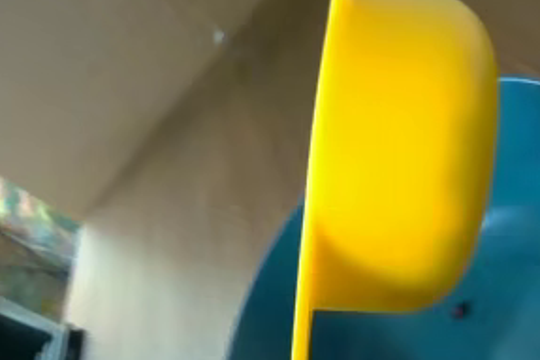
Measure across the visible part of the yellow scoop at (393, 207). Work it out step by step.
True size ≈ 2.9 cm
Opposite edges: (307, 197), (481, 219)
Size in the image = √((481 - 307)² + (219 - 197)²) = 175 px
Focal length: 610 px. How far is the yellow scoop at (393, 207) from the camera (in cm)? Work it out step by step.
Depth = focal length · true size / size in the image = 610 · 2.9 / 175 = 10.1 cm
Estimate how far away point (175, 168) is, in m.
0.790
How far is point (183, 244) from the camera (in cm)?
63.2
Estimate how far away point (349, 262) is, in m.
0.100
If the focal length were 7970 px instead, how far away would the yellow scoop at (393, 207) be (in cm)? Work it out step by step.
Depth = focal length · true size / size in the image = 7970 · 2.9 / 175 = 132.1 cm
